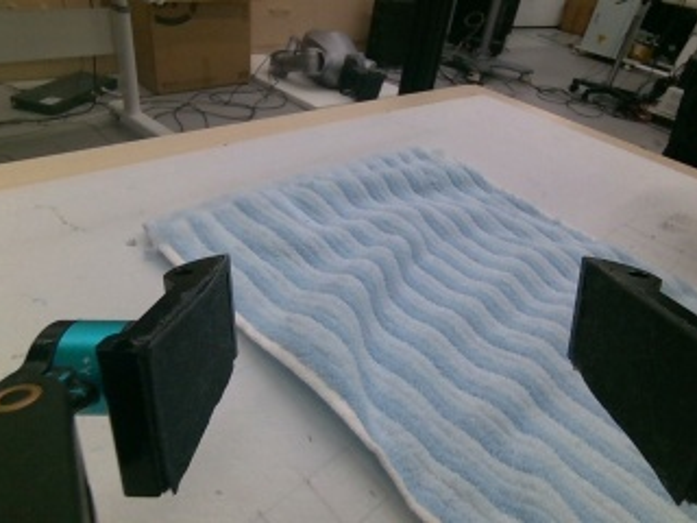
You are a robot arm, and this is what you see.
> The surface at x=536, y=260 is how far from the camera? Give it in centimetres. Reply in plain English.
Approximately 31.4 cm.
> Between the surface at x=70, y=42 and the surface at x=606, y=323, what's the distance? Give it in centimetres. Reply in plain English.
About 199.9 cm apart.
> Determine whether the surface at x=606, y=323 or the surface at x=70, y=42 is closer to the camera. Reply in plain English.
The surface at x=606, y=323 is closest.
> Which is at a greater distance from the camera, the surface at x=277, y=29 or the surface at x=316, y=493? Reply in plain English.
The surface at x=277, y=29 is more distant.
